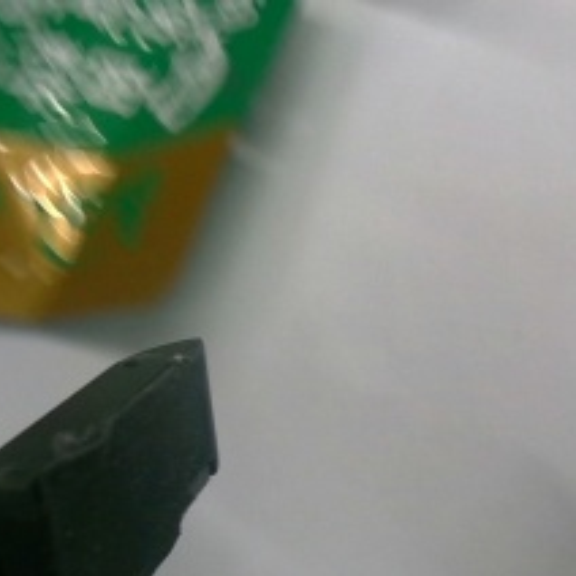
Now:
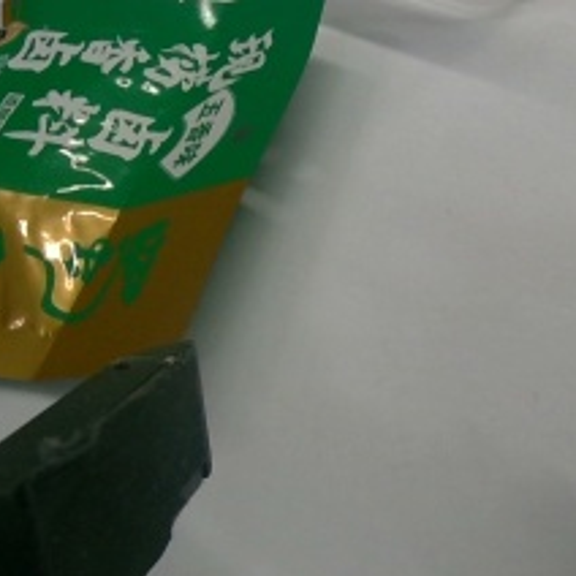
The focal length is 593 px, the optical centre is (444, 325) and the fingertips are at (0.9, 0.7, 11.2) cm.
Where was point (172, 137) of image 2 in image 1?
[169, 94]
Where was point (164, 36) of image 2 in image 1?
out of view
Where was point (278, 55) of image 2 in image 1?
[270, 15]
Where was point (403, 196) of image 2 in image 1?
[393, 151]
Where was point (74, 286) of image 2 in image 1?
[74, 237]
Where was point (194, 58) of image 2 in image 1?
[186, 16]
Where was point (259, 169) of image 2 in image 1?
[252, 124]
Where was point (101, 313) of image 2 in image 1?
[100, 262]
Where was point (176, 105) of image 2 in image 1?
[172, 63]
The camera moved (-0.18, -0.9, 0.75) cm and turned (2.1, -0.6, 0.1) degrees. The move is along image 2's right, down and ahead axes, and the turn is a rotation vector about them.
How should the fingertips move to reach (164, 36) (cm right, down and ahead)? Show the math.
Same point in image 1: out of view, so can't triangulate
Estimated depth ≈ 21.7 cm
Right of the camera ≈ -10.4 cm
Down from the camera ≈ -10.7 cm
From the fingertips = (right, down, depth) - fingertips = (-10.4, -10.7, 21.7) - (0.9, 0.7, 11.2) = (-11.3, -11.4, 10.5) cm
Would closing now pinch that exact spot? no
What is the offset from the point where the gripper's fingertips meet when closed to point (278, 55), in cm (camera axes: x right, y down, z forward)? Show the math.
Same point in image 1: (270, 15)
Lens distortion: small, but the parallax is too slight for a reliable depth
Estimated depth ≈ 19.7 cm
Right of the camera = (x - centre x) × depth / focal length = (278 - 444) × 19.7 / 593 = -5.5 cm
Down from the camera = (y - centre y) × depth / focal length = (55 - 325) × 19.7 / 593 = -9.0 cm
From the fingertips = (right, down, depth) - fingertips = (-5.5, -9.0, 19.7) - (0.9, 0.7, 11.2) = (-6.4, -9.7, 8.5) cm
Would closing now pinch that exact spot? no
